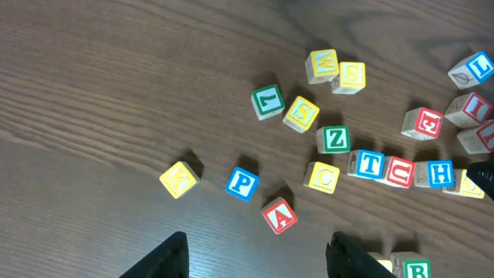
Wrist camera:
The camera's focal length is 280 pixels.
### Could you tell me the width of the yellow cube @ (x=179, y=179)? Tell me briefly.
The yellow cube @ (x=179, y=179) measures 0.034 m across.

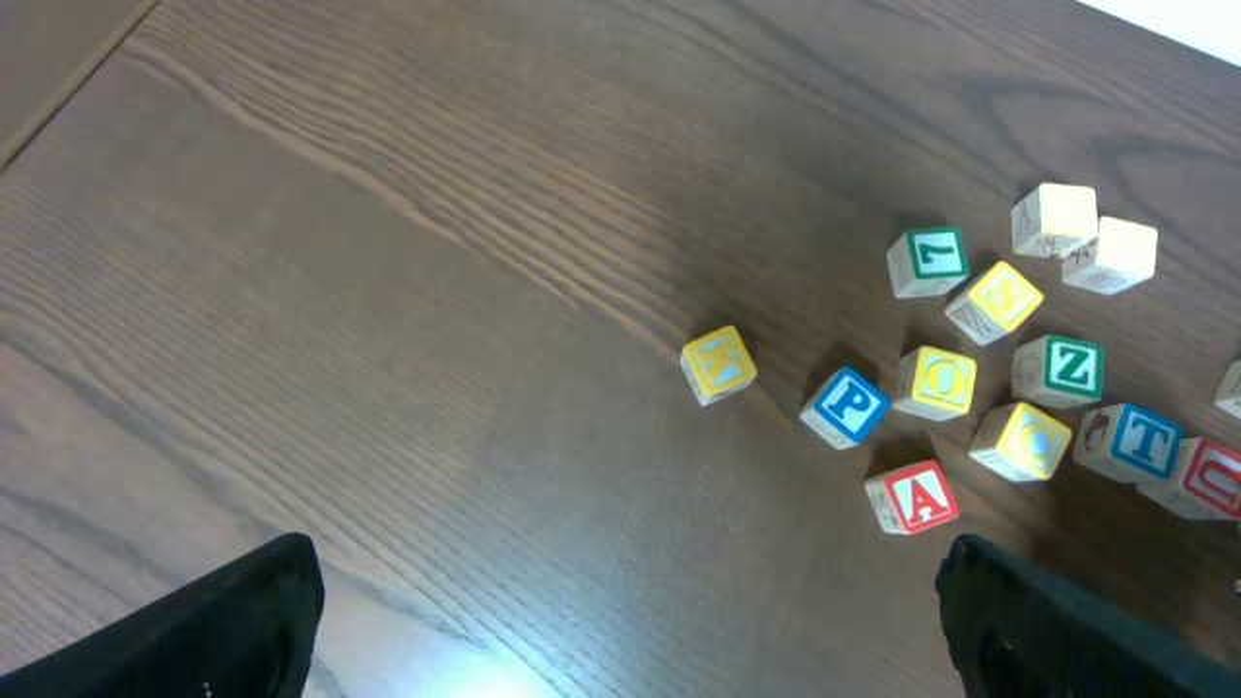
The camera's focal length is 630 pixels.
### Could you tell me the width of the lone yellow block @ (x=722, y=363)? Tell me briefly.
The lone yellow block @ (x=722, y=363) measures 0.035 m across.

